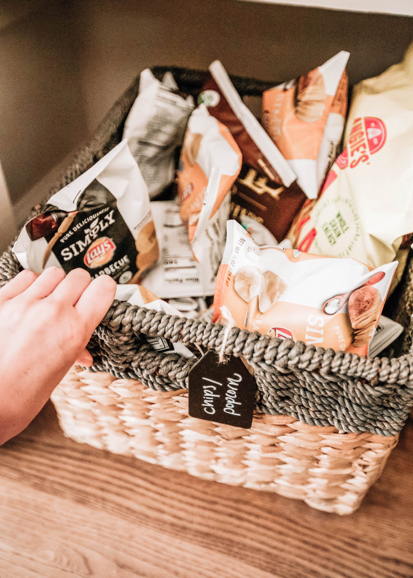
Q: Range to the brown snack bag at (259,158)? Answer in a sentence.
A: The camera is separated from the brown snack bag at (259,158) by 0.408 metres.
Q: Which one is more in the foreground, the chalkboard gift tag or the black and white chip bag at (95,223)? Answer in a sentence.
A: Of the chalkboard gift tag and the black and white chip bag at (95,223), nearest the camera position is the chalkboard gift tag.
Q: Distance of the surface at (210,92) from the lens? Answer in a sentence.
A: The estimated depth of the surface at (210,92) from the camera is 0.432 metres.
Q: For this image, is the white snack bag at (207,187) less than 0.3 metres away from the camera? Return a boolean.
A: false
Q: I'd like to know the distance between the white snack bag at (207,187) and the brown snack bag at (259,158). Answer in a sentence.
A: The distance separating the white snack bag at (207,187) and the brown snack bag at (259,158) is roughly 0.063 metres.
Q: Give me the range from the camera to the surface at (161,367). Answer in a sentence.
A: The range from the camera to the surface at (161,367) is 0.284 metres.
